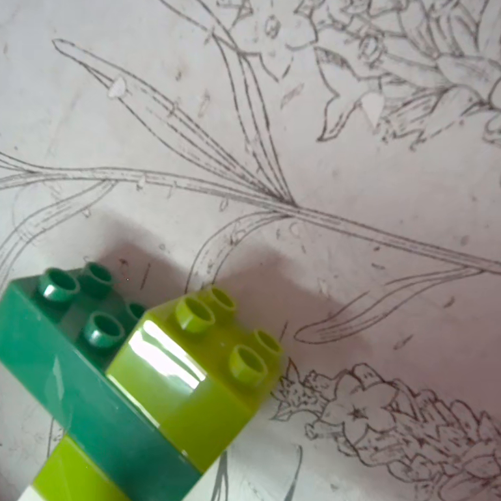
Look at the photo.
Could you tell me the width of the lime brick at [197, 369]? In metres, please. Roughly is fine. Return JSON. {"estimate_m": 0.03}
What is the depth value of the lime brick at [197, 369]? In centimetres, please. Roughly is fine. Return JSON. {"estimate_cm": 10}
